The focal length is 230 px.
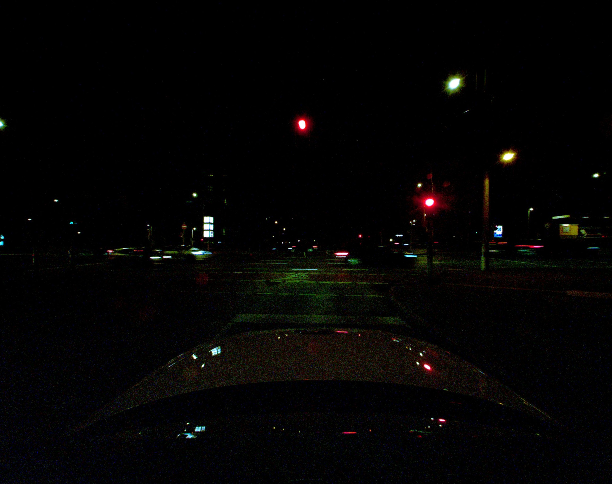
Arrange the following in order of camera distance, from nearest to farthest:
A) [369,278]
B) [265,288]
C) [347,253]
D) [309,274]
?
[265,288], [369,278], [309,274], [347,253]

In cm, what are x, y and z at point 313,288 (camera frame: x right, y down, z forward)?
(10, 160, 776)

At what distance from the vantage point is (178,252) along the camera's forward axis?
19203 mm

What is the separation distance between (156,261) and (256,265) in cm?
804

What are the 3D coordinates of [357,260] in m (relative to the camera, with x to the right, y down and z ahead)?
(3.01, 1.22, 14.63)

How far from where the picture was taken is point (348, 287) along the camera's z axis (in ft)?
26.2

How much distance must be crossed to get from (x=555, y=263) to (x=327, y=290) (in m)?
16.0

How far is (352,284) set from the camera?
8.54m

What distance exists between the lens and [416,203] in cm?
5036

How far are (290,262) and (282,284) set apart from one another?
947cm

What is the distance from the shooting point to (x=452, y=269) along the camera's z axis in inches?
511

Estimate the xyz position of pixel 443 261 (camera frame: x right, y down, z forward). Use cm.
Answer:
(988, 150, 1705)

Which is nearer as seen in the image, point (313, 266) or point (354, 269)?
point (354, 269)

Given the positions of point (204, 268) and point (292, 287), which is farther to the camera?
point (204, 268)

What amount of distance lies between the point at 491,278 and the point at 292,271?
8.62 metres

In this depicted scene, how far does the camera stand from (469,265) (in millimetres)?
14202

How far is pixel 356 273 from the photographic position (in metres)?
11.6

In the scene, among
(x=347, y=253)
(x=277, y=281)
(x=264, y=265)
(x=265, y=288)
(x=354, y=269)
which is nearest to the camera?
(x=265, y=288)

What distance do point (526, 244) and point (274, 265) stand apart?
18978mm

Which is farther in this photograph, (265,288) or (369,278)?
(369,278)

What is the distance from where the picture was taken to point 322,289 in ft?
25.0

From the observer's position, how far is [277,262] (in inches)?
705

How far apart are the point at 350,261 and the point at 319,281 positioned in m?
6.05
